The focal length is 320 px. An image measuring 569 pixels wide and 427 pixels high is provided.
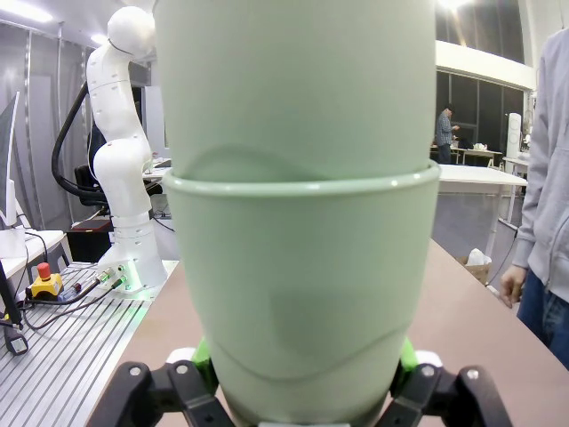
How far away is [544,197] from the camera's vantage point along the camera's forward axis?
1.732 ft

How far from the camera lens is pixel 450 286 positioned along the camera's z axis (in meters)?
0.528

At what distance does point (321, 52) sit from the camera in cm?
5.0

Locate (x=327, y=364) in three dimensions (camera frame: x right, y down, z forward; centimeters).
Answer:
(1.1, 3.5, 7.5)

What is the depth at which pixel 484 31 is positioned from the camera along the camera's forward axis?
15.090 feet

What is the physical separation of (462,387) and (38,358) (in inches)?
29.76

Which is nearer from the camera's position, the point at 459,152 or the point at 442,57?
the point at 442,57

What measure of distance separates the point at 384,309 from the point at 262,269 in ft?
0.104

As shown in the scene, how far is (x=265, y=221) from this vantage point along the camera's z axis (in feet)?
0.200

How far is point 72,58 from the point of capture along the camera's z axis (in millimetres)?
3233

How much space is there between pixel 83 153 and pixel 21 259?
4265mm

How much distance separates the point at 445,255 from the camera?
0.658 metres

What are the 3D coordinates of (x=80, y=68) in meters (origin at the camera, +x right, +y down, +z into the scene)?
(-2.879, -2.204, 3.475)

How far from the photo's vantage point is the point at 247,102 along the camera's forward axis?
56mm

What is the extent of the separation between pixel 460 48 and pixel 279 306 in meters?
7.120

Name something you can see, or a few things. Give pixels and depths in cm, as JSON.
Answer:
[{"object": "person", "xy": [512, 284], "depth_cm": 66.3}]

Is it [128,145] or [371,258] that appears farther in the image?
[128,145]

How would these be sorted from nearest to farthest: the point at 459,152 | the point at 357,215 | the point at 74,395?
the point at 357,215 → the point at 74,395 → the point at 459,152
